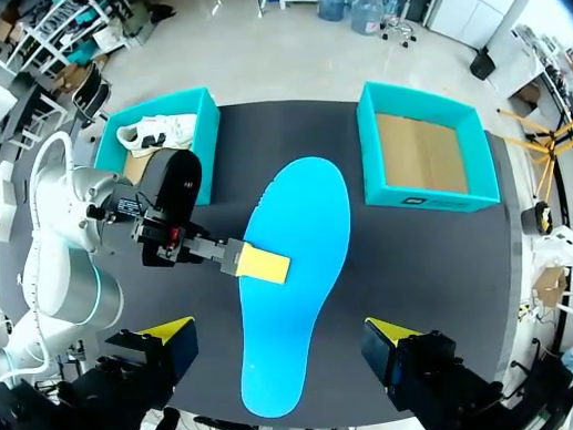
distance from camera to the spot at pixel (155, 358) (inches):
2.4
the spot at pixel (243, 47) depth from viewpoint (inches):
68.0
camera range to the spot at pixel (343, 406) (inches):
18.7
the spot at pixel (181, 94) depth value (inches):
21.2
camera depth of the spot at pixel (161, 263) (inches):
7.2
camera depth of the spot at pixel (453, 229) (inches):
21.6
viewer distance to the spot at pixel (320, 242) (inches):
7.6
